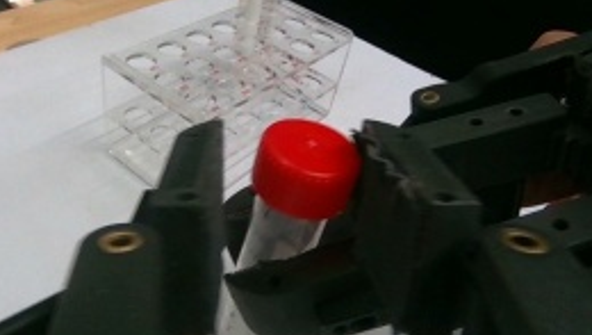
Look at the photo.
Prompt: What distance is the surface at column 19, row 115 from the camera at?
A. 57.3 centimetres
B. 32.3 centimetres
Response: B

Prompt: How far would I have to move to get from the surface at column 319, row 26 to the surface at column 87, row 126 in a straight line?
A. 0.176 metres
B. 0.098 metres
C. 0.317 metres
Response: A

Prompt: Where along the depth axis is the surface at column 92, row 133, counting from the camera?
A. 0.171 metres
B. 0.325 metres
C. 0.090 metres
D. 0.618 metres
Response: B

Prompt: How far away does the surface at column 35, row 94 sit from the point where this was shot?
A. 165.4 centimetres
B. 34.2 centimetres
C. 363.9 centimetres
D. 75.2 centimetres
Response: B

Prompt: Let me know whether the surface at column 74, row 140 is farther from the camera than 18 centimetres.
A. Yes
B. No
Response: A

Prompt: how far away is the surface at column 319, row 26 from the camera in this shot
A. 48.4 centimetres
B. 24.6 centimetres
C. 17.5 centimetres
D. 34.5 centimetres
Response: D

